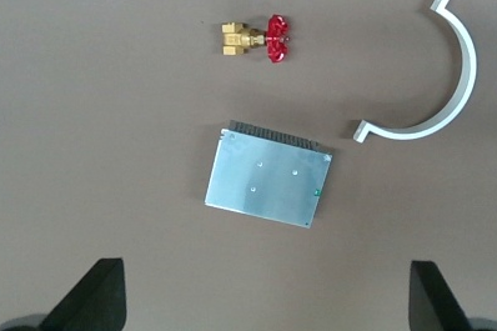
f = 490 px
With the gripper as reference, the white curved clamp at [452, 108] sits to the right.
Projected onto the approach axis, the distance from the fingertips to the white curved clamp at [452, 108] comes to 16.0 inches.
